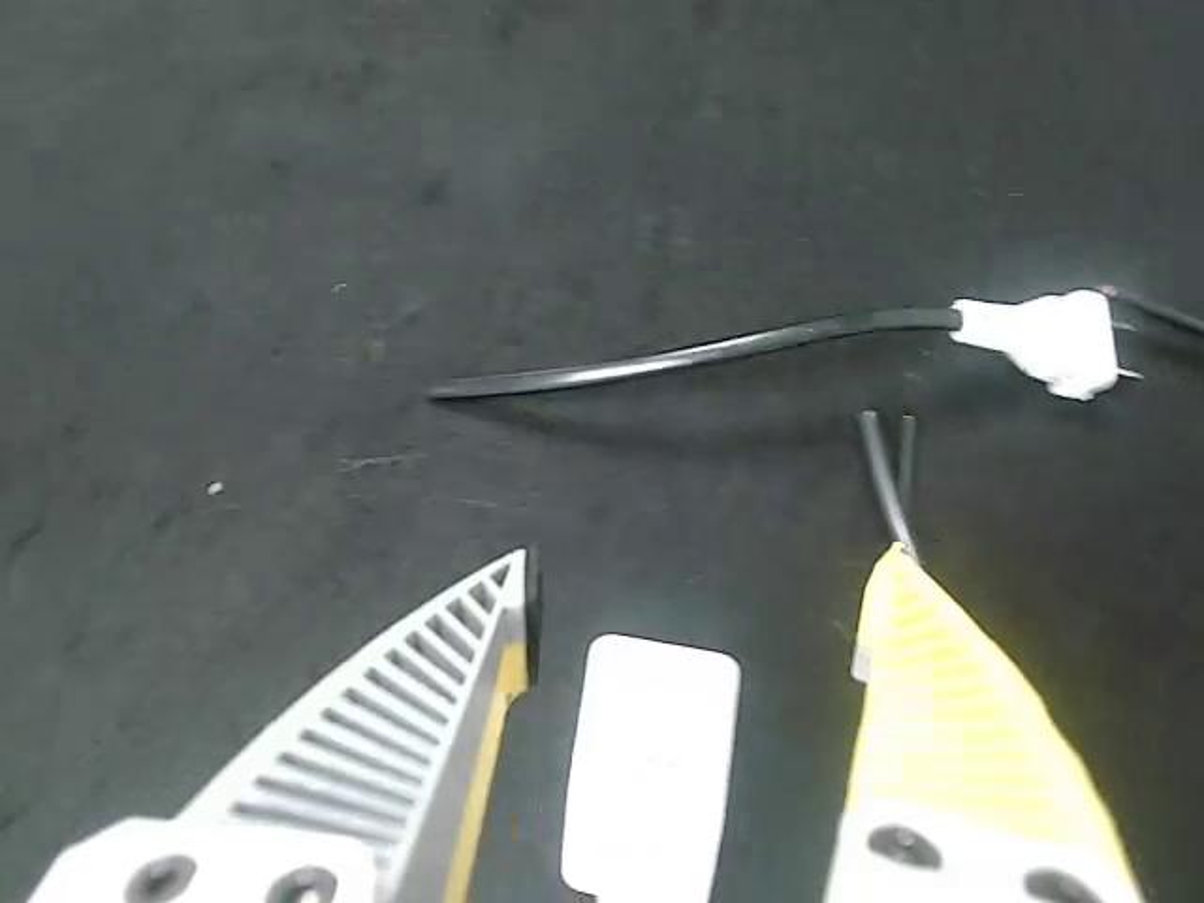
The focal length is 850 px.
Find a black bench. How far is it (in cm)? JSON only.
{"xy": [285, 226], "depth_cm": 21.7}
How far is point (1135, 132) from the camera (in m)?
0.223
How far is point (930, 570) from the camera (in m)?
0.195
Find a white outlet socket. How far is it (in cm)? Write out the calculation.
Location: (648, 762)
Edge pixels: (571, 764), (728, 782)
Size in pixels = √((728 - 571)² + (782 - 764)²) = 158 px
True size ≈ 3.0 cm
Depth = focal length · true size / size in pixels = 850 · 3.0 / 158 = 16.1 cm
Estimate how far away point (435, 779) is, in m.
0.085
